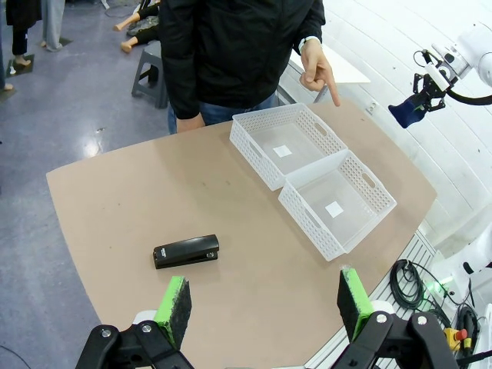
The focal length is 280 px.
- What would a ruler say the stapler is, lengthwise?
- approximately 116 mm
- What's the depth of the stapler in this frame?
- approximately 465 mm
